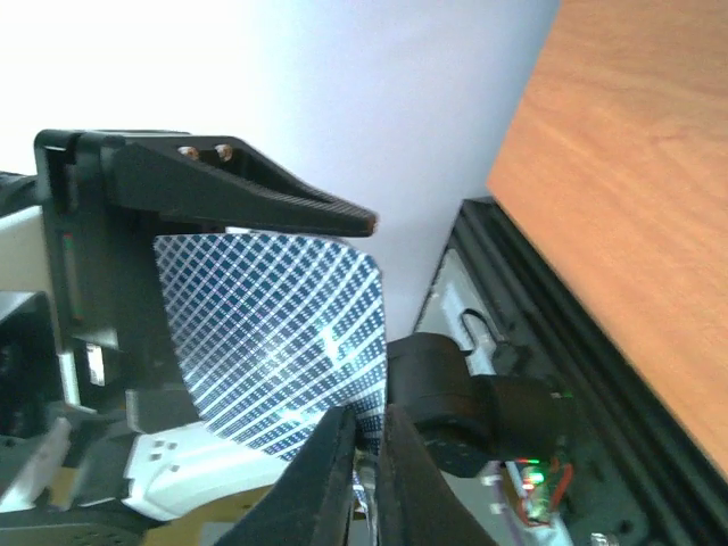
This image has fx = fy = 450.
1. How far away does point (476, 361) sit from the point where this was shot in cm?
47.1
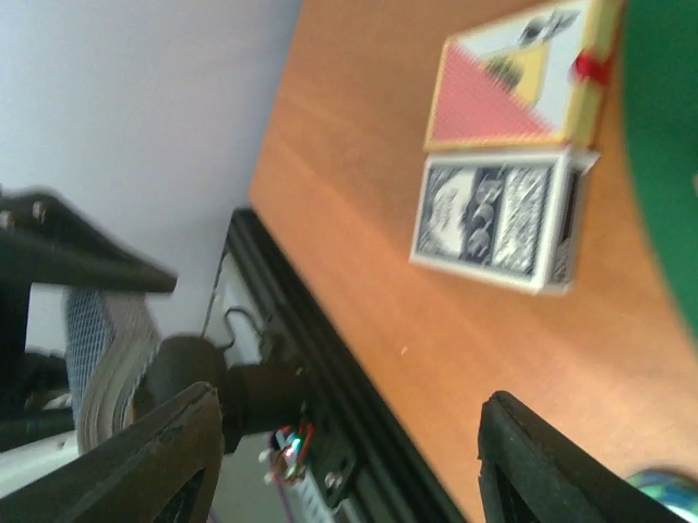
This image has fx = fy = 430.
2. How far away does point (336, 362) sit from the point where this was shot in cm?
37.1
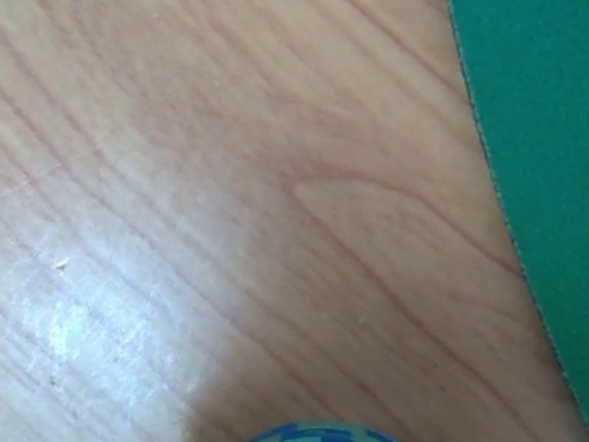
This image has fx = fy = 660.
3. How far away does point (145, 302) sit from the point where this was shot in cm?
10.0
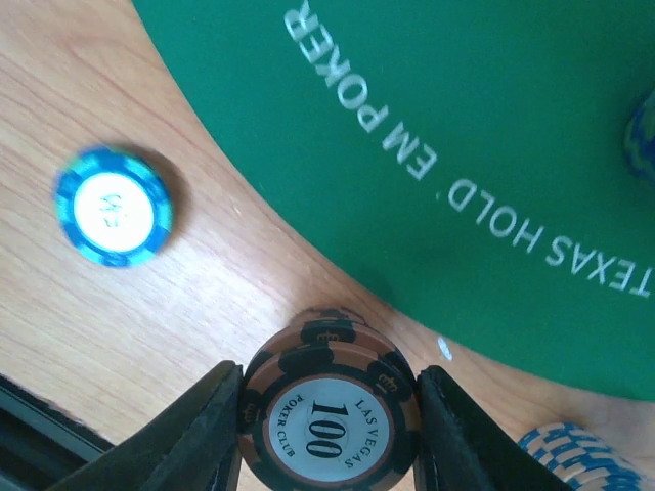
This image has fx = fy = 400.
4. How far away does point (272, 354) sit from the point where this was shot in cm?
8.3
